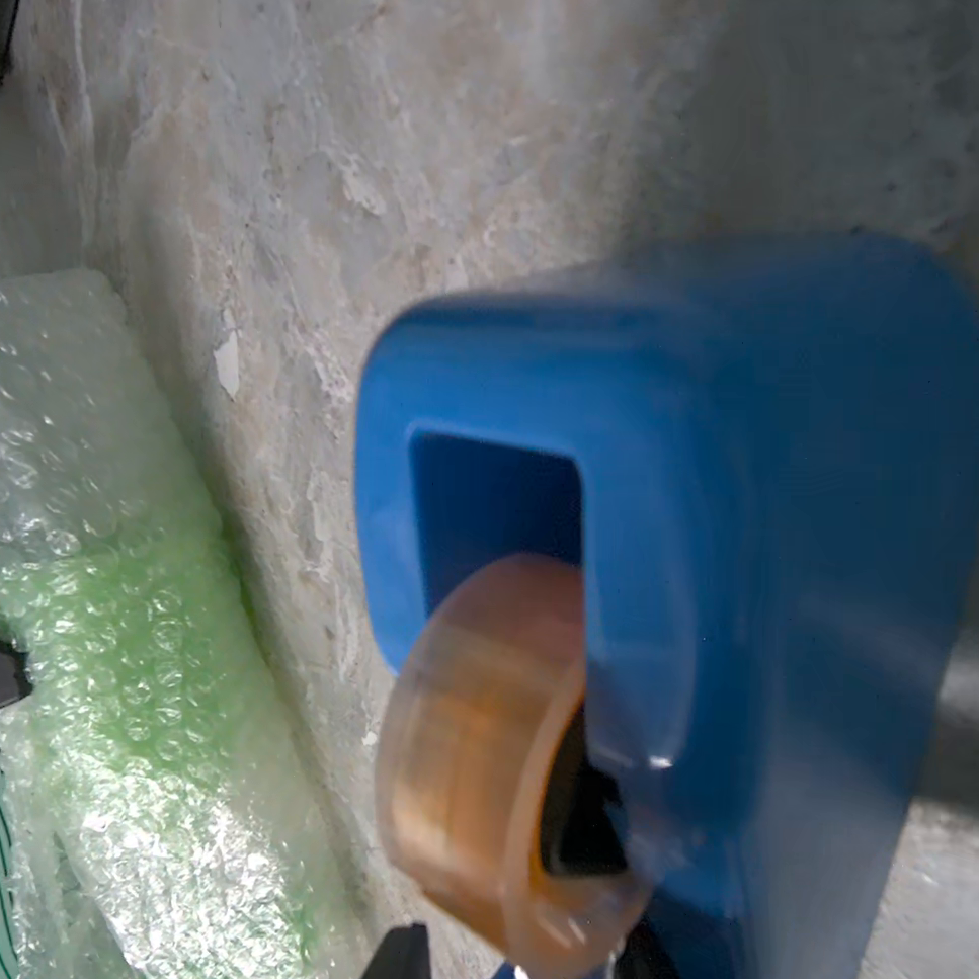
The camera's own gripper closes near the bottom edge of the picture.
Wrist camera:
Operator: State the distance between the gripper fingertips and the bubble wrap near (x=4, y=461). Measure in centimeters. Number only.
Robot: 19.6
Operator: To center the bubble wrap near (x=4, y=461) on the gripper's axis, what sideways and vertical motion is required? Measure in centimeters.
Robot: left: 14.6; up: 2.8
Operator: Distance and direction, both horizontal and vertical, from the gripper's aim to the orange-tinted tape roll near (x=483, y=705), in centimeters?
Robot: left: 0.2; up: 4.8
